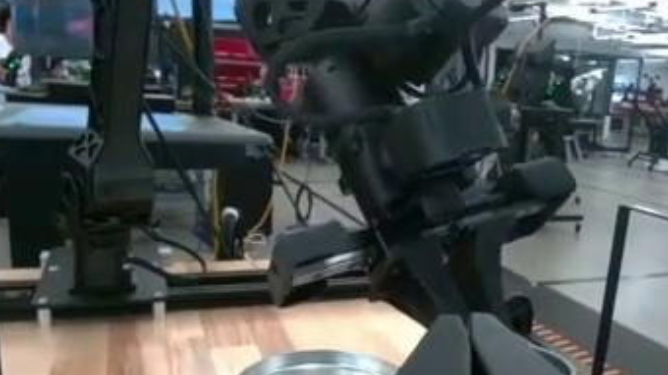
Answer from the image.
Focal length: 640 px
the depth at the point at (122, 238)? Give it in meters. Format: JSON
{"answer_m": 0.681}
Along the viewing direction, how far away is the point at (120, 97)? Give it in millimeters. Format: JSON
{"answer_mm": 619}
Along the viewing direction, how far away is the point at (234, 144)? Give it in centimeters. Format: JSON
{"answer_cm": 127.6}
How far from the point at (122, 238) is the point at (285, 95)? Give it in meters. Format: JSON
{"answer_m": 0.331}
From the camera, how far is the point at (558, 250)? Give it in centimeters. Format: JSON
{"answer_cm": 390.6}
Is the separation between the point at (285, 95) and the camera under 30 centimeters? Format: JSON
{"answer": false}
